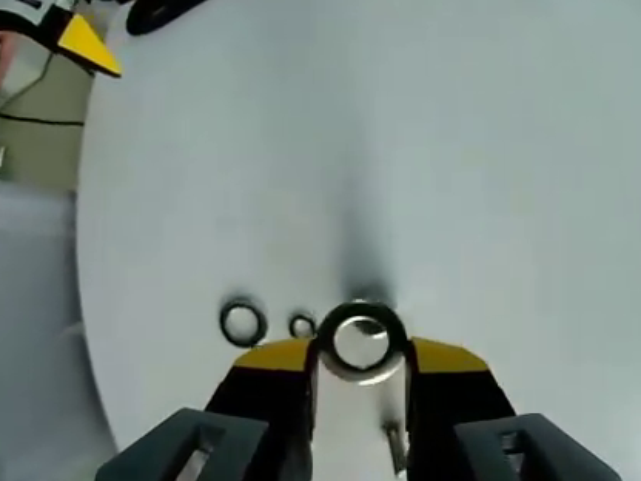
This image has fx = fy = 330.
The range from the camera to the surface at column 316, row 284 is 0.21 meters.
The distance from the camera to the surface at column 513, row 153 is 0.21 meters.
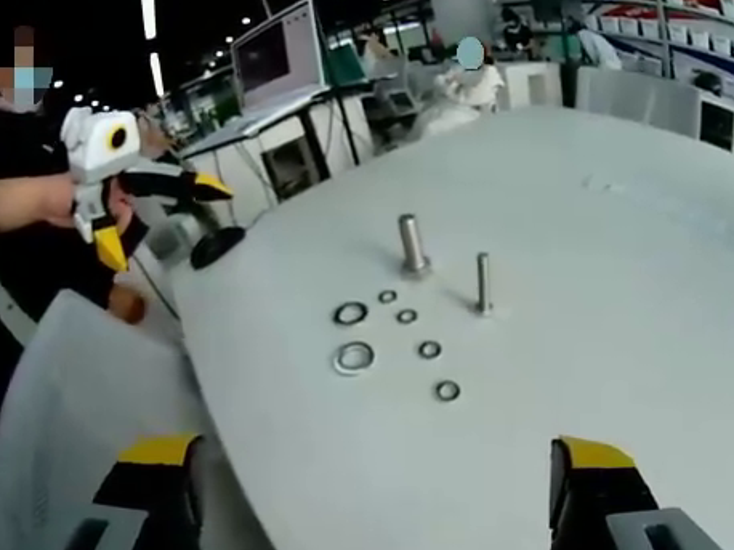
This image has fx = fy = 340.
The range from the camera to the surface at column 540, row 34 is 2.88 meters.
The distance from the camera to the surface at column 191, row 114 is 3.51 meters.
